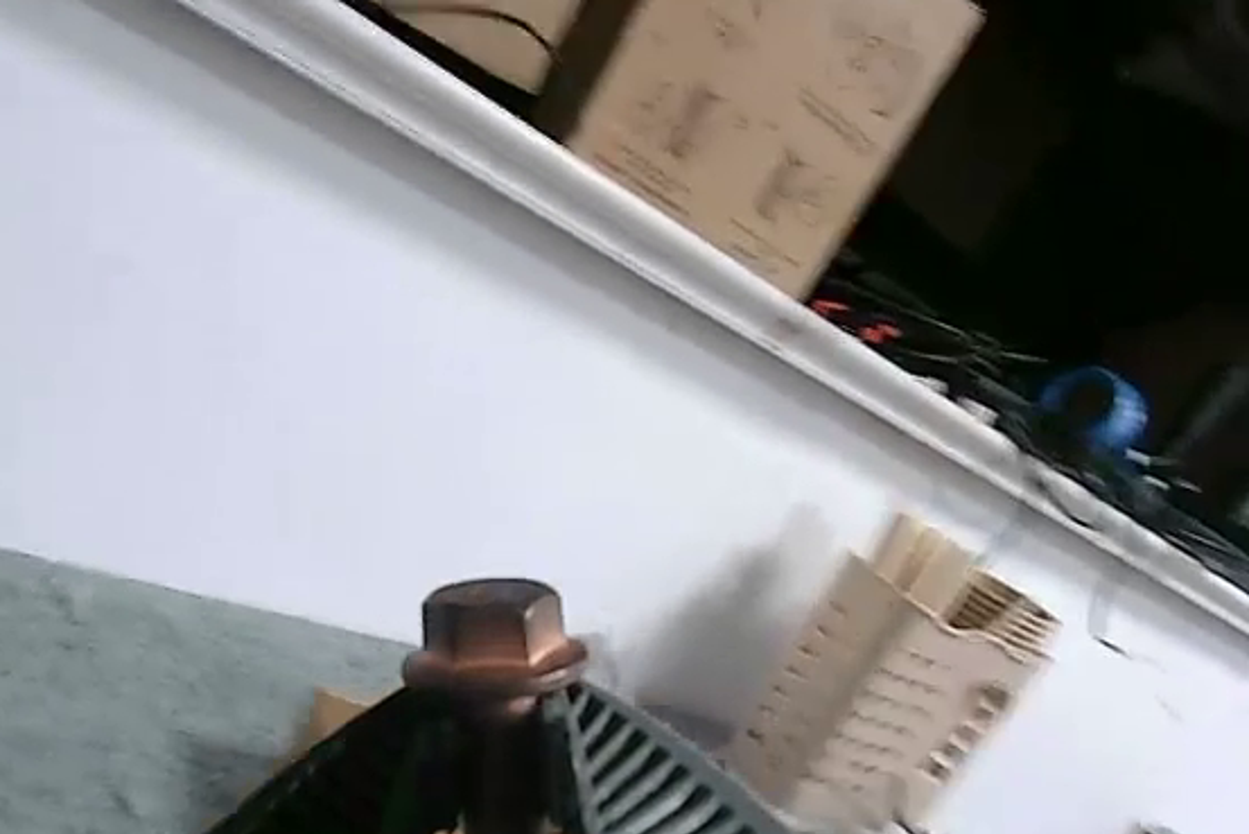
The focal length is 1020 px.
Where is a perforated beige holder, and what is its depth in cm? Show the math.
Pixel: (920, 649)
Edges: (804, 629), (972, 754)
Size in pixels = √((972 − 804)² + (754 − 629)²) = 209 px
True size ≈ 12.0 cm
Depth = focal length × true size ÷ size in pixels = 1020 × 12.0 ÷ 209 = 58.6 cm
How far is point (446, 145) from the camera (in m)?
0.452
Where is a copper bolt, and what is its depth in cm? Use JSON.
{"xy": [498, 649], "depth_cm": 12.1}
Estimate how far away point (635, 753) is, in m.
0.111
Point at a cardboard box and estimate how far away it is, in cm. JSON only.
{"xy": [755, 118], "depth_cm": 53.3}
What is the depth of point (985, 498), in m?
0.701
